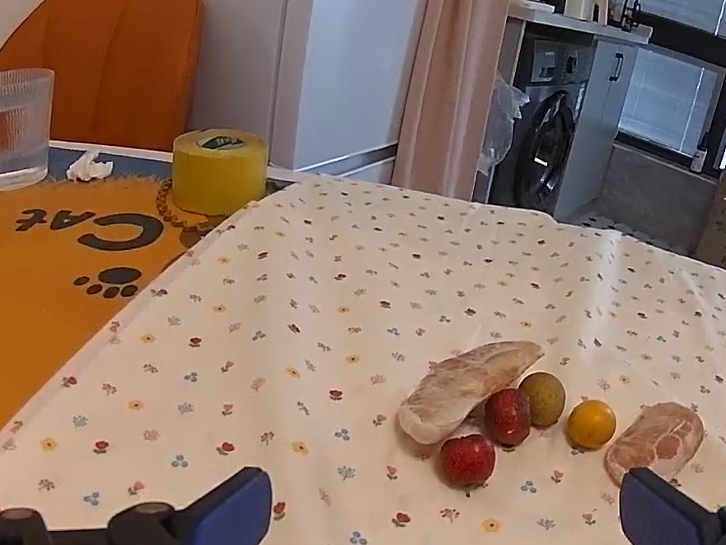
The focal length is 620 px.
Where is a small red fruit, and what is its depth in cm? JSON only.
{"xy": [466, 458], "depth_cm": 25.5}
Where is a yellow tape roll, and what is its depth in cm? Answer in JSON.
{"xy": [218, 167], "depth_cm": 43.8}
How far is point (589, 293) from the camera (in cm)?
42.8
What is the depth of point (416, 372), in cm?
32.4
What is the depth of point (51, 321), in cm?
30.2
